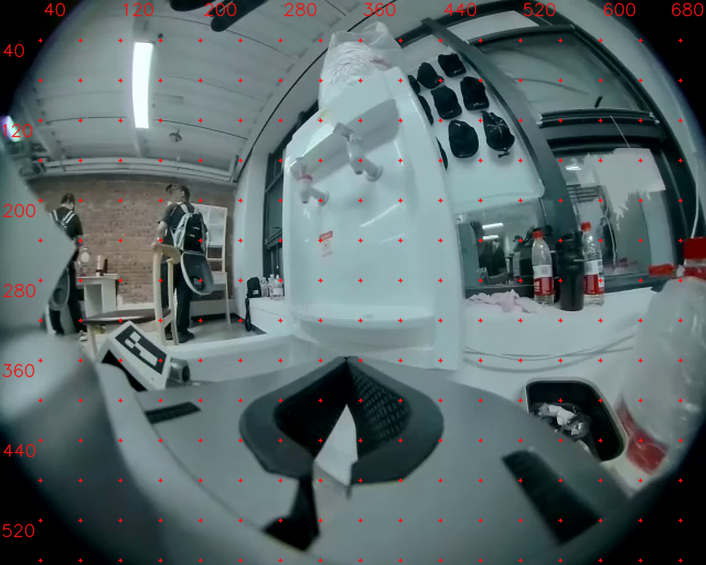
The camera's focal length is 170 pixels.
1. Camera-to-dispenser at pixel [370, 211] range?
Looks like 23.1 centimetres.
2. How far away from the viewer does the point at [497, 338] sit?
It's roughly 32.2 centimetres from the lens.
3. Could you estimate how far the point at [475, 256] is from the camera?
It's roughly 68.2 centimetres from the lens.
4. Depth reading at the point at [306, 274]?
Maybe 31.2 centimetres.
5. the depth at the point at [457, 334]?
About 13.9 centimetres from the camera.
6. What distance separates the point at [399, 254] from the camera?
Close to 20.5 centimetres.
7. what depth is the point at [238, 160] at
Looks like 234.3 centimetres.
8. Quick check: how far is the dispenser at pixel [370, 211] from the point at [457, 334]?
Around 19.3 centimetres.
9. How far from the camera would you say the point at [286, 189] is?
About 31.8 centimetres from the camera.
